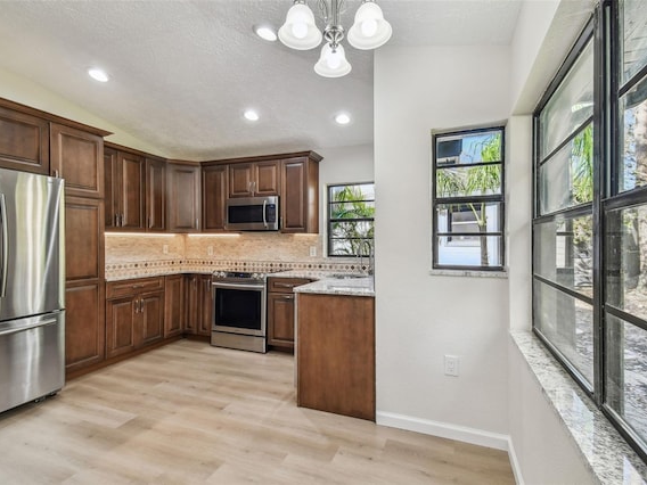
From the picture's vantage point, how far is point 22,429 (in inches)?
89.2

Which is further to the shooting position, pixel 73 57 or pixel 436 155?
pixel 73 57

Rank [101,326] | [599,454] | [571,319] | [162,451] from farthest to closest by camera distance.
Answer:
[101,326]
[162,451]
[571,319]
[599,454]

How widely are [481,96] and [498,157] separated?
1.33ft

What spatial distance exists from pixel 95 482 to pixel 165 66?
3.01 metres

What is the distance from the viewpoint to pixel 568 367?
4.21 ft

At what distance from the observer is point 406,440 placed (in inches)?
83.5

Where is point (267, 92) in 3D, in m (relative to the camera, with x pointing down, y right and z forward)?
(-1.41, -0.53, 3.08)

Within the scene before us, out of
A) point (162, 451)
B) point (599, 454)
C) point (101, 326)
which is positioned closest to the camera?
point (599, 454)

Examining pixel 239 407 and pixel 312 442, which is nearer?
pixel 312 442

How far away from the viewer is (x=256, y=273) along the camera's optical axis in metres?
3.97

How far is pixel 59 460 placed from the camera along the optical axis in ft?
6.37

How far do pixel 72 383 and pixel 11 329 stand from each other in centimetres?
86

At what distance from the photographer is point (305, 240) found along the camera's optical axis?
4.26 metres

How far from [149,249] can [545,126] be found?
4.43 meters

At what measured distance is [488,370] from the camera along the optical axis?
81.3 inches

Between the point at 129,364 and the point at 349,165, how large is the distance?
130 inches

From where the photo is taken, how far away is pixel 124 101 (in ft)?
11.3

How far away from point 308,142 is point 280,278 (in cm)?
167

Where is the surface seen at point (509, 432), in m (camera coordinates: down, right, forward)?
(1.17, 1.15, 2.00)

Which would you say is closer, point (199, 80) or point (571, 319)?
point (571, 319)

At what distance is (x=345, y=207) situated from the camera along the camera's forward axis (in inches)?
163

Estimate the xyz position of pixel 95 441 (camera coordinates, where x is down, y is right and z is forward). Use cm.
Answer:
(129, -148, 212)
